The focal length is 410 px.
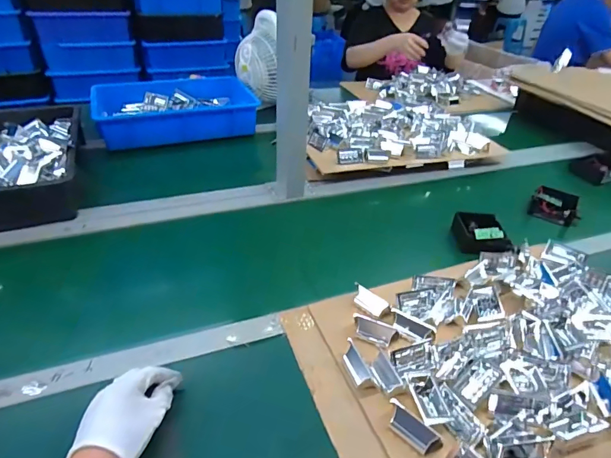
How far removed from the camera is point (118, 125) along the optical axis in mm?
1044

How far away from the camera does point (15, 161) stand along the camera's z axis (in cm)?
75.5

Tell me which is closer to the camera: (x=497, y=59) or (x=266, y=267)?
(x=266, y=267)

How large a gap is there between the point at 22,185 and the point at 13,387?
1.253 ft

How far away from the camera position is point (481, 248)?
74.4 cm

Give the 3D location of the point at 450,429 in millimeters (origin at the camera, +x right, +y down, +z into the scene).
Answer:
(164, 227, 461)

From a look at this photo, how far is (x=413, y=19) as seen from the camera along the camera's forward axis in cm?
175.3

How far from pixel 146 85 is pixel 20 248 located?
24.79 inches

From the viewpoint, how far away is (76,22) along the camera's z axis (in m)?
1.237

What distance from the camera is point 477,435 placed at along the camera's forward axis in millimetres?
441

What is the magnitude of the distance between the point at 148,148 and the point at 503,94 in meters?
1.338

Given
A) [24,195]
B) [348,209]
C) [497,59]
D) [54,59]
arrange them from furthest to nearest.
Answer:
[497,59], [54,59], [348,209], [24,195]

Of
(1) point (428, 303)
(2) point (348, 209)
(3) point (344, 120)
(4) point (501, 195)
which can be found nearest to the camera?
(1) point (428, 303)

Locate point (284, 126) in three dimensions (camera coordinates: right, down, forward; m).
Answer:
(-0.041, -0.206, 0.825)

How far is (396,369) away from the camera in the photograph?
0.512 m

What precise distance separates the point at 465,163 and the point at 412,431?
0.756 meters

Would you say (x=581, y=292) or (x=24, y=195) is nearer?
(x=581, y=292)

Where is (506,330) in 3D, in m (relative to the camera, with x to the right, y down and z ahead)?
(0.277, 0.140, 0.558)

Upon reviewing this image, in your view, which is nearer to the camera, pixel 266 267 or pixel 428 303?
pixel 428 303

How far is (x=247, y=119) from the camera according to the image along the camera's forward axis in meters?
1.124

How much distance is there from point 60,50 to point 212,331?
114.5cm

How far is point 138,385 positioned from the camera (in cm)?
44.0

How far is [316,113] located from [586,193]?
71.9 cm
